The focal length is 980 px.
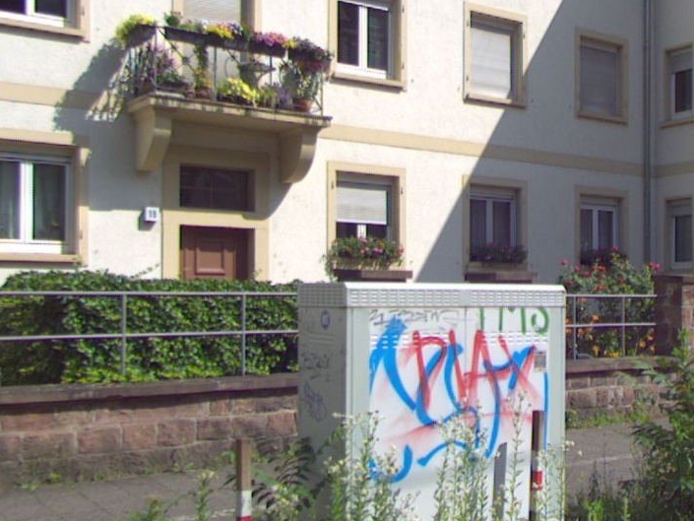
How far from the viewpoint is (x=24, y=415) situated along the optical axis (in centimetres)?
753

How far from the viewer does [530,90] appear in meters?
18.0

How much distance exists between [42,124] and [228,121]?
8.40ft

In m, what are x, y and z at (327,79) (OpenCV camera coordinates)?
(-0.28, -2.80, 15.86)

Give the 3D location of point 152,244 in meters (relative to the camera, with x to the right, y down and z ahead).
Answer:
(-2.74, -0.21, 14.38)

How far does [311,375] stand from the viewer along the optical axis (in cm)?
494

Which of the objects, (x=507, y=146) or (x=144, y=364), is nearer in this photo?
(x=144, y=364)

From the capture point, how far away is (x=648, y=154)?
19.6 metres

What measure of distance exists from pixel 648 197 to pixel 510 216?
11.5 ft

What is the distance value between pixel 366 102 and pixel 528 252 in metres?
4.14

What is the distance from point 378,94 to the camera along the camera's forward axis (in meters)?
16.4

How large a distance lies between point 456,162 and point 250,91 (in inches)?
179

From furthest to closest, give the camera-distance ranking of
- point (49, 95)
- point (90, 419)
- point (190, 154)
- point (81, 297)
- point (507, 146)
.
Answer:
point (507, 146), point (190, 154), point (49, 95), point (81, 297), point (90, 419)

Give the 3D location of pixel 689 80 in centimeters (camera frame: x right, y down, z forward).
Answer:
(733, -371, 2030)

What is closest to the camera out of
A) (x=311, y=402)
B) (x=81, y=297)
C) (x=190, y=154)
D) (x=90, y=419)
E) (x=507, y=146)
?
(x=311, y=402)

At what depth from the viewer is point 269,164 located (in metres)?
15.3

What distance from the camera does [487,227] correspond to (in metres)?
17.7

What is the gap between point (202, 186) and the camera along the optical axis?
15.0 m

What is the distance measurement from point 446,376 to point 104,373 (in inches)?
161

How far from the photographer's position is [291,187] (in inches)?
611

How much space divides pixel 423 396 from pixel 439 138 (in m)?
12.5

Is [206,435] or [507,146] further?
[507,146]
